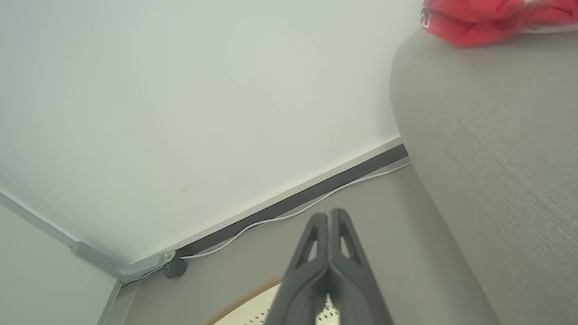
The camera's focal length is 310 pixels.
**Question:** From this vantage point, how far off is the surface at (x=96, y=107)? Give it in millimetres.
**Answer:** 737

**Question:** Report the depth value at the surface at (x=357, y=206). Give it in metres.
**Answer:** 0.776

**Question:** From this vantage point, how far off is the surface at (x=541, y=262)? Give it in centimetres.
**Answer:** 18.5

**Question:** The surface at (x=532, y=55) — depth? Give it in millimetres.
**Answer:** 265

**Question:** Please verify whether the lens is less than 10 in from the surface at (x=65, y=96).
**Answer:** No.

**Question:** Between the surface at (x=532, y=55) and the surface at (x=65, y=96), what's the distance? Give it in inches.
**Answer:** 32.9

